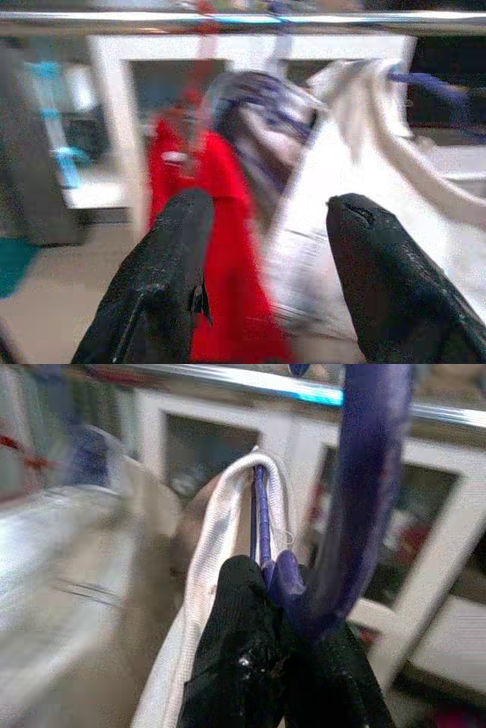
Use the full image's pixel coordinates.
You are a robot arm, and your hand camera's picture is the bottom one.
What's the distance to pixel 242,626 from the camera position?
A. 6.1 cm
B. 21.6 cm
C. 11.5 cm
A.
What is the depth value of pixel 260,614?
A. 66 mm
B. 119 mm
A.
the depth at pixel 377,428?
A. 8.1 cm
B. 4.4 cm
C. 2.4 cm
B.
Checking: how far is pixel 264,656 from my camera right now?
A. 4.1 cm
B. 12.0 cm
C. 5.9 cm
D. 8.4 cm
C.
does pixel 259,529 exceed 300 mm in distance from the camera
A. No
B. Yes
A.
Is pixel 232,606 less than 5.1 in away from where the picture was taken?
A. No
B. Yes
B.
